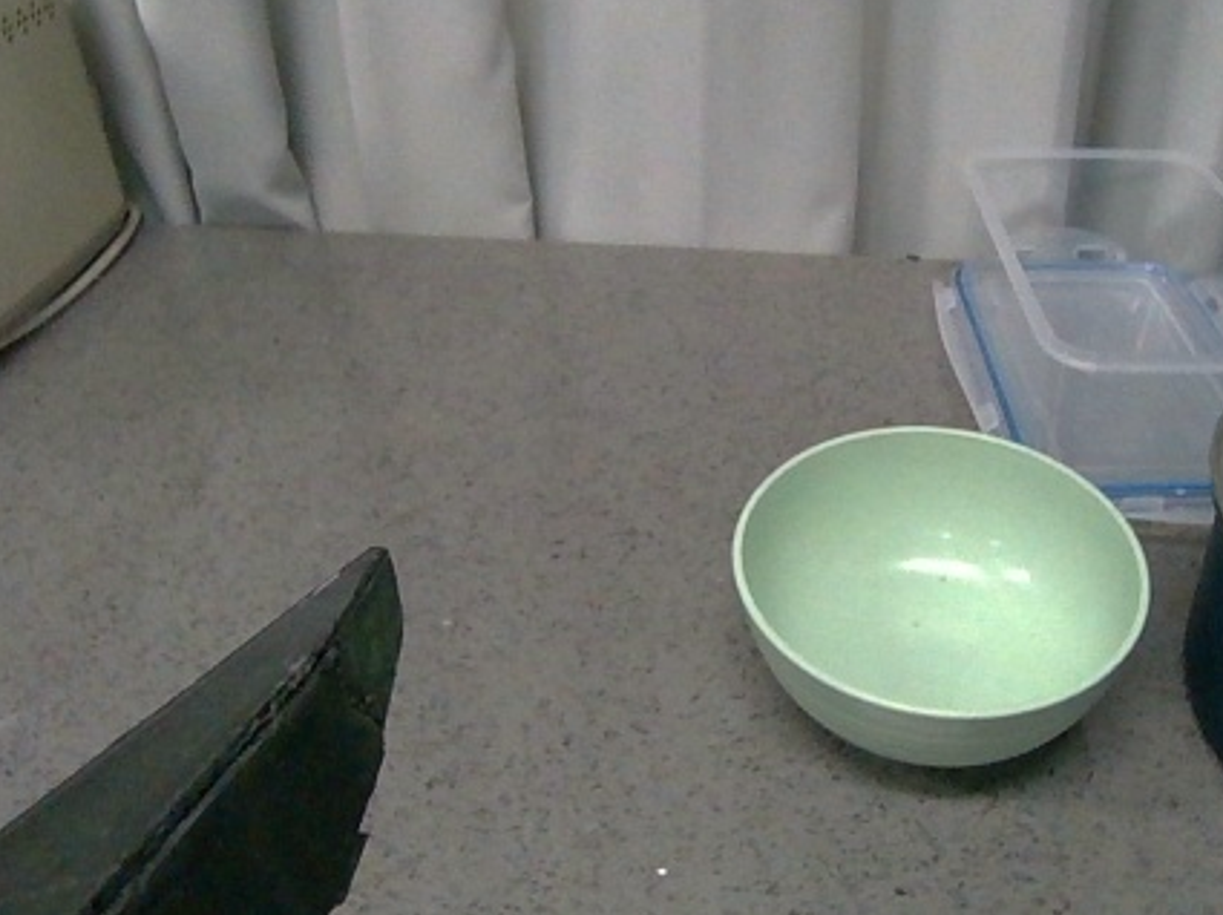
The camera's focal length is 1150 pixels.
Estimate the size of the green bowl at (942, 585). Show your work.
Physical size ≈ 13.1 cm
Edge pixels: (740, 595), (1146, 595)
Apparent size = 1146 - 740 = 406 px
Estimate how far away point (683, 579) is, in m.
0.450
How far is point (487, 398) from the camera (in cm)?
56.2
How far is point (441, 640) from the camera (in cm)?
42.4
